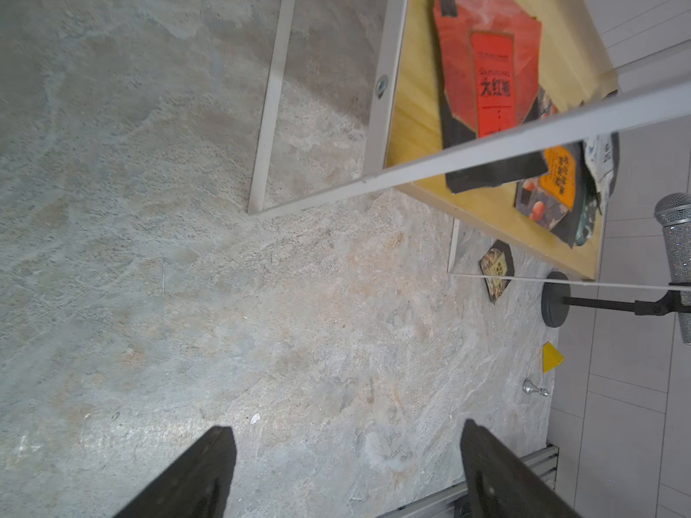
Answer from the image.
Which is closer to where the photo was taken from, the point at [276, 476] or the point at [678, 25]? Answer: point at [276, 476]
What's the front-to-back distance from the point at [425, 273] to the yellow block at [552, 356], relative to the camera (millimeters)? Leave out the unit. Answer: 210
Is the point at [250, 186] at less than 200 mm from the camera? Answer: no
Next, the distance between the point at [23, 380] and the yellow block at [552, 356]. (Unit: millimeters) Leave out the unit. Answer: 753
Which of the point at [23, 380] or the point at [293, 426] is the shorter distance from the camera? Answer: point at [23, 380]
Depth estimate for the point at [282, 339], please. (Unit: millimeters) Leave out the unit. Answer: 264
